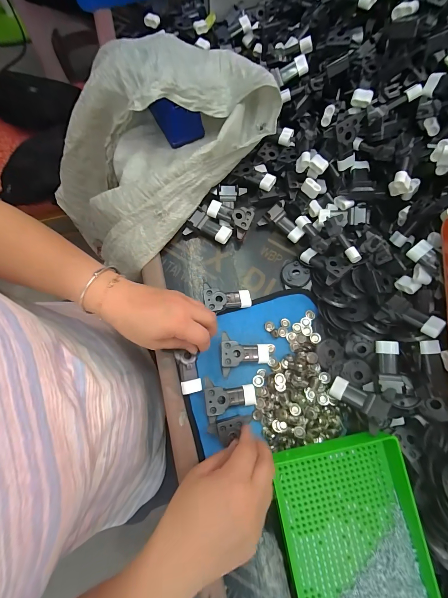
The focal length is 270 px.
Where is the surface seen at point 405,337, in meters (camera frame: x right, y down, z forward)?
(0.219, 0.047, 0.326)

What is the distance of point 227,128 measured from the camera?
0.377 metres

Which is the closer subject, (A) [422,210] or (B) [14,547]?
(B) [14,547]

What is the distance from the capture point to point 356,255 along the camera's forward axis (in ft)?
1.140

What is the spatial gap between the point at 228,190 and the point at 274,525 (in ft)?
1.478

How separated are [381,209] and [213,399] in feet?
1.190

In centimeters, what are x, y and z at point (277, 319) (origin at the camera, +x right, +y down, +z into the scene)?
(7.6, 2.9, 38.3)

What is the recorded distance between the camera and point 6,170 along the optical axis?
68.4 cm

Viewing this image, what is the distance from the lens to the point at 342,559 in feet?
0.988

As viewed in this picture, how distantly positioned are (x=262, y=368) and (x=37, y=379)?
0.828 feet

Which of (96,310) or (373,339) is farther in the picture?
(373,339)

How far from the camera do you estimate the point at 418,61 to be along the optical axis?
1.125 ft

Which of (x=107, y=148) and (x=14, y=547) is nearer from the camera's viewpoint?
(x=14, y=547)

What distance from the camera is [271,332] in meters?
0.379

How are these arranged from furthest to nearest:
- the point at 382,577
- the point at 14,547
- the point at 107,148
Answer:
the point at 107,148 > the point at 382,577 > the point at 14,547

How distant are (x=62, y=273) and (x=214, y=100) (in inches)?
13.56

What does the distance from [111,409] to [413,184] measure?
0.485 metres

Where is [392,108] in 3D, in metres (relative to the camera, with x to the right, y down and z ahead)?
(0.224, -0.254, 0.358)

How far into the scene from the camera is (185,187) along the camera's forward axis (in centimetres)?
37.5

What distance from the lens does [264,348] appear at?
1.203 feet

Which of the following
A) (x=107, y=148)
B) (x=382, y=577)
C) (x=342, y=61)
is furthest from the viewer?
(x=107, y=148)

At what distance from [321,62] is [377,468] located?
0.574 m

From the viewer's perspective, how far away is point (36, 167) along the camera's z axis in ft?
2.252
